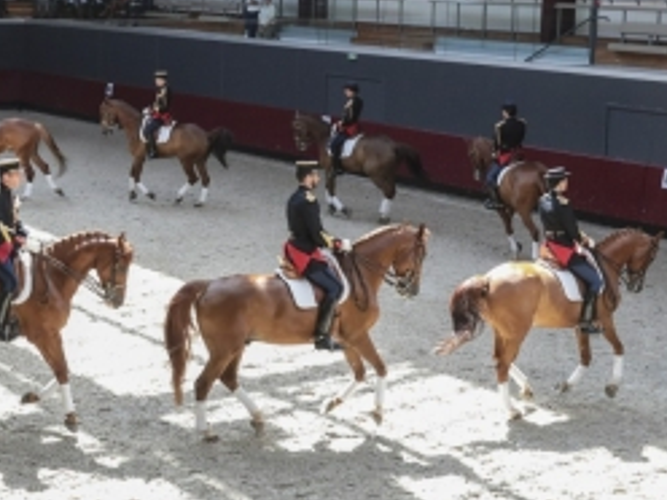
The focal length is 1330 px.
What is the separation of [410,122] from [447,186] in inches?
62.0

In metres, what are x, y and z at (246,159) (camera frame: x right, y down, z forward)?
(-1.83, -1.88, 27.63)

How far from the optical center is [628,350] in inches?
550

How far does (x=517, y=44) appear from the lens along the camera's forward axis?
23.6 meters

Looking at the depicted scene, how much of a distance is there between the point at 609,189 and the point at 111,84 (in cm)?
1503

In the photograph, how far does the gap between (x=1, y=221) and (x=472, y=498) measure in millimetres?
4162

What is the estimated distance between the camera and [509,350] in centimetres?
1146

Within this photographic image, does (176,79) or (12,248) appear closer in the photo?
(12,248)

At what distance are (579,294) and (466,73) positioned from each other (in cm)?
1264

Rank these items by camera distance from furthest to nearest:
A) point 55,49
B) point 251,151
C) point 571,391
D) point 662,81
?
1. point 55,49
2. point 251,151
3. point 662,81
4. point 571,391

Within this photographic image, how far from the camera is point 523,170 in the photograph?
18.3m

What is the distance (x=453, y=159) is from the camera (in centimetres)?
2415

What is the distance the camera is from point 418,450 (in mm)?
10755

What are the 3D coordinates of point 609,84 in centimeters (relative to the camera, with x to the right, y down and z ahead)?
(435, -264, 2145)

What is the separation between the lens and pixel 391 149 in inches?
820

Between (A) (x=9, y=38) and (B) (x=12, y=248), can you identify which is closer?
(B) (x=12, y=248)

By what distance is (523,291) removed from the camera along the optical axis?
448 inches

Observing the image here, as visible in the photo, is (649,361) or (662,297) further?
(662,297)

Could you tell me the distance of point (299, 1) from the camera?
31.1 m

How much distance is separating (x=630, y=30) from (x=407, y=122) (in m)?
4.43

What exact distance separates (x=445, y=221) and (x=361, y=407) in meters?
9.92

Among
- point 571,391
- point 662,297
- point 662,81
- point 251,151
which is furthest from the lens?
point 251,151

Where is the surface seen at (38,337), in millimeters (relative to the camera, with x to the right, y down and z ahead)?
(-2374, 709, 10585)
